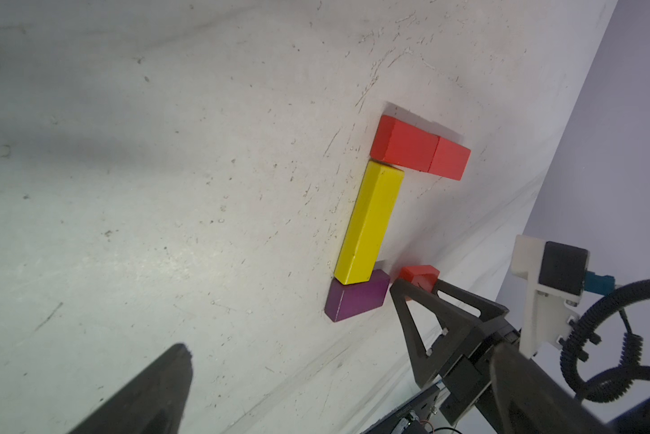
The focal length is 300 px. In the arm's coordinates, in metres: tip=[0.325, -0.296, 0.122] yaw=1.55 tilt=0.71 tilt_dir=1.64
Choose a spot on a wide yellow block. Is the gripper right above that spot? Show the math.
Wide yellow block: pixel (383, 177)
Going straight down, the gripper lands at: (226, 230)
Offset right in the picture: about 0.109 m
Offset up in the picture: about 0.005 m
Picture right, in the arm's axes = (cos(yaw), sin(yaw)) = (cos(1.55), sin(1.55)) = (0.021, 1.000)
Picture up, in the arm's axes = (-sin(yaw), cos(yaw)) = (-1.000, 0.021)
Move = offset right * picture right + offset up * picture up = 0.109 * (0.021, 1.000) + 0.005 * (-1.000, 0.021) = (-0.003, 0.109) m
Target = tip + move = (0.325, -0.296) + (-0.003, 0.109) = (0.322, -0.187) m
Length of the move = sqrt((-0.003)^2 + 0.109^2) = 0.109 m
Lined up (within 0.02 m)? 0.109 >= 0.02, so no
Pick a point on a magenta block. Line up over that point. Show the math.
Magenta block: pixel (353, 299)
Going straight down, the gripper lands at: (226, 230)
Offset right in the picture: about 0.084 m
Offset up in the picture: about -0.087 m
Picture right, in the arm's axes = (cos(yaw), sin(yaw)) = (cos(1.55), sin(1.55)) = (0.021, 1.000)
Picture up, in the arm's axes = (-sin(yaw), cos(yaw)) = (-1.000, 0.021)
Move = offset right * picture right + offset up * picture up = 0.084 * (0.021, 1.000) + (-0.087) * (-1.000, 0.021) = (0.089, 0.082) m
Target = tip + move = (0.325, -0.296) + (0.089, 0.082) = (0.414, -0.214) m
Length of the move = sqrt(0.089^2 + 0.082^2) = 0.121 m
Lined up before moving (within 0.02 m)? 0.121 >= 0.02, so no
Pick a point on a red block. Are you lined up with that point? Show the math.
Red block: pixel (404, 146)
Going straight down, the gripper lands at: (226, 230)
Offset right in the picture: about 0.127 m
Offset up in the picture: about 0.025 m
Picture right, in the arm's axes = (cos(yaw), sin(yaw)) = (cos(1.55), sin(1.55)) = (0.021, 1.000)
Picture up, in the arm's axes = (-sin(yaw), cos(yaw)) = (-1.000, 0.021)
Move = offset right * picture right + offset up * picture up = 0.127 * (0.021, 1.000) + 0.025 * (-1.000, 0.021) = (-0.022, 0.128) m
Target = tip + move = (0.325, -0.296) + (-0.022, 0.128) = (0.303, -0.168) m
Length of the move = sqrt((-0.022)^2 + 0.128^2) = 0.130 m
Lined up (within 0.02 m)? 0.130 >= 0.02, so no
